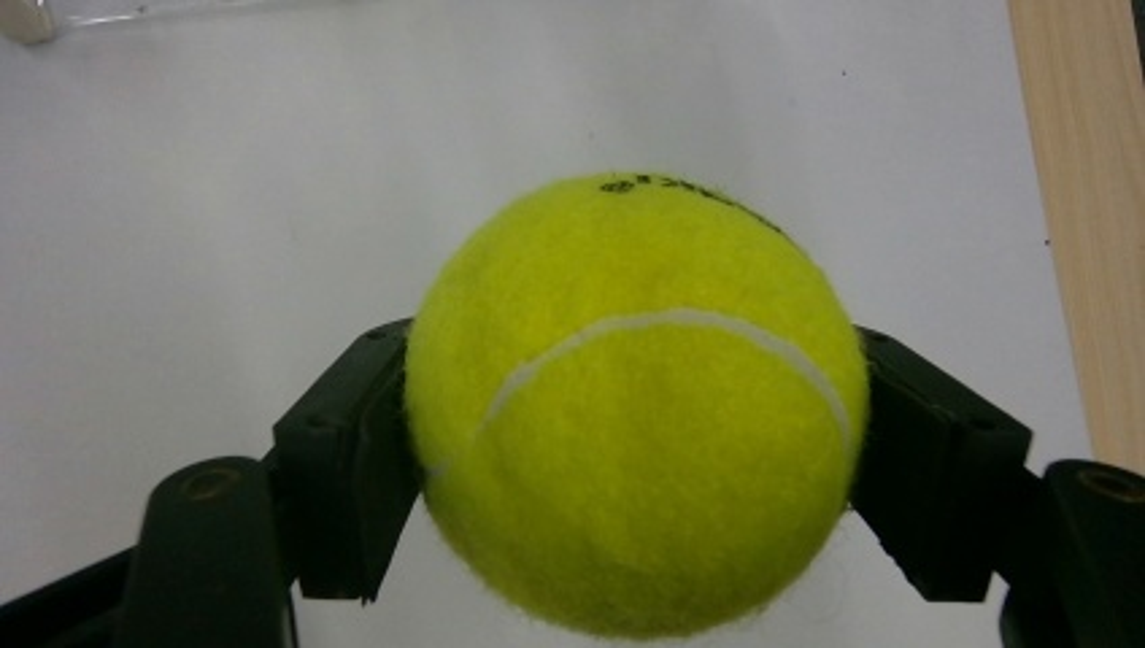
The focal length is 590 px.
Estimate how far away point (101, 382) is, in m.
0.18
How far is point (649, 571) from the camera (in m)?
0.07
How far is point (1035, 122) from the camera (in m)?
0.28
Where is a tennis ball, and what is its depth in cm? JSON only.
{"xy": [638, 368], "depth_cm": 6.4}
